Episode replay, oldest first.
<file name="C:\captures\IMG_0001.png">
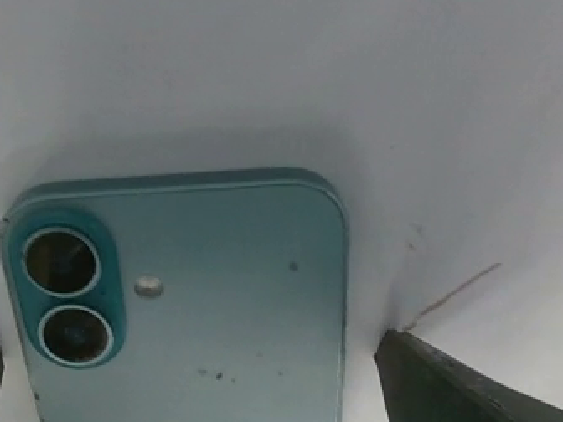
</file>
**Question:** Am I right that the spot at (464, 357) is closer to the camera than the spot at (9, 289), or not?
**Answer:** no

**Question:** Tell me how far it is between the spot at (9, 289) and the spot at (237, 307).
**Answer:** 4.9 centimeters

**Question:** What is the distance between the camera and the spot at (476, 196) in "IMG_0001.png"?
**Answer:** 14.1 centimeters

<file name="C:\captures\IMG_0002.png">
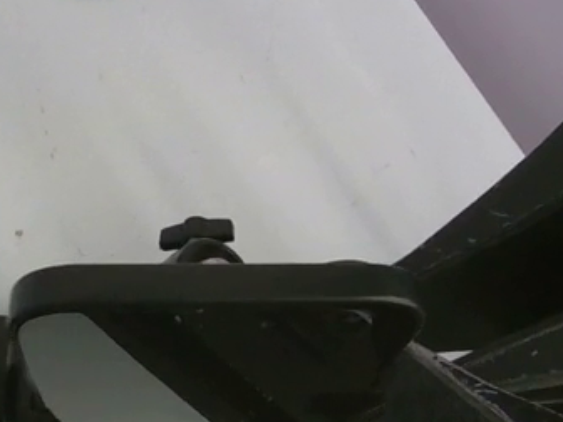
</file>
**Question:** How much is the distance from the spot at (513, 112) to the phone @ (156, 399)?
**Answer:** 73.5 centimeters

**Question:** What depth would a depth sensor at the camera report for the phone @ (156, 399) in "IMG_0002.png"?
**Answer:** 13.9 centimeters

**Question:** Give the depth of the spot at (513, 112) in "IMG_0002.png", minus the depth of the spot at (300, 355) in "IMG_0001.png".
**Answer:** 64.6 centimeters

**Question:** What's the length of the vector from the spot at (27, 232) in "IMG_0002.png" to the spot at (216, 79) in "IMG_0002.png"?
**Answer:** 20.2 centimeters

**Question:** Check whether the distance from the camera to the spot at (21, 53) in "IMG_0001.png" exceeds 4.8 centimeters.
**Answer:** yes

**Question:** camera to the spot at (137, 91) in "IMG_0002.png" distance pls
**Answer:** 43.9 centimeters

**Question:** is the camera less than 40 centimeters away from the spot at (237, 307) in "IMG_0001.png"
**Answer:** yes

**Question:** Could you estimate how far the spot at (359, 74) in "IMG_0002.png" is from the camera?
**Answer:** 60.1 centimeters

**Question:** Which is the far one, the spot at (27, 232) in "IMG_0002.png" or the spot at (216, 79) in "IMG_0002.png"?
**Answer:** the spot at (216, 79) in "IMG_0002.png"

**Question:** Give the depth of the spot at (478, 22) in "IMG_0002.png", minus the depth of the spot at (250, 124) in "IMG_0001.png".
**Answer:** 65.4 centimeters

